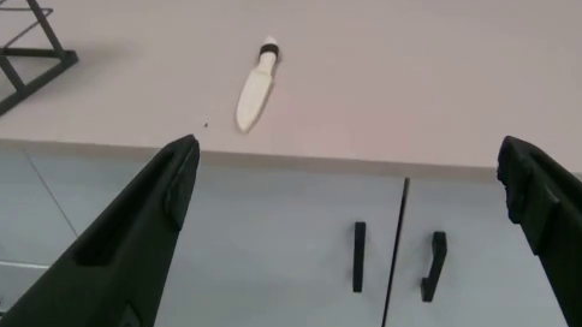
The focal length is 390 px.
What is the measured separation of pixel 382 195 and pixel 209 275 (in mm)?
294

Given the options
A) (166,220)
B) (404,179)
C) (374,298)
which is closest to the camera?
(166,220)

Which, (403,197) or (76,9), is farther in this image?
(76,9)

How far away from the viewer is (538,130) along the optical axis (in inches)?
13.16

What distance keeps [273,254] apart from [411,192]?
0.647 feet

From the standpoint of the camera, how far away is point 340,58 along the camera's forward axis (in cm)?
46.3

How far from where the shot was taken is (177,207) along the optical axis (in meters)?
0.106

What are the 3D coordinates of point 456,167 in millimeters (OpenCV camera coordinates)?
(137, 4, 314)

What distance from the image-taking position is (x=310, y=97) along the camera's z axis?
1.314 feet

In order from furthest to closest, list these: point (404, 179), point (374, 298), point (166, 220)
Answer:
point (374, 298), point (404, 179), point (166, 220)

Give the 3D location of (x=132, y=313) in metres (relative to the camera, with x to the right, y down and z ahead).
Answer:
(-0.031, 0.030, 0.081)

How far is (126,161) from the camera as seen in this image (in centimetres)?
39.7

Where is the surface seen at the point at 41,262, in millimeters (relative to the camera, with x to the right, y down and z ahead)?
(-358, 143, 596)

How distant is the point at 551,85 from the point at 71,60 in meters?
0.550

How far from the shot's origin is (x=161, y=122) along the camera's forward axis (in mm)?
394

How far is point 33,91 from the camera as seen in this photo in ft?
1.478

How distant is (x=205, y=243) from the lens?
0.488 m

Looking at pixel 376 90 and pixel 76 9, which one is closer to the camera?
pixel 376 90

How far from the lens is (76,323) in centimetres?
6.5

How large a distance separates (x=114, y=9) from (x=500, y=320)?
0.718 m

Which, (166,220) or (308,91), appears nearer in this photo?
(166,220)

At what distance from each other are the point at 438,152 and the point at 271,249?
23.0cm

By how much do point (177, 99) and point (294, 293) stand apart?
288 mm
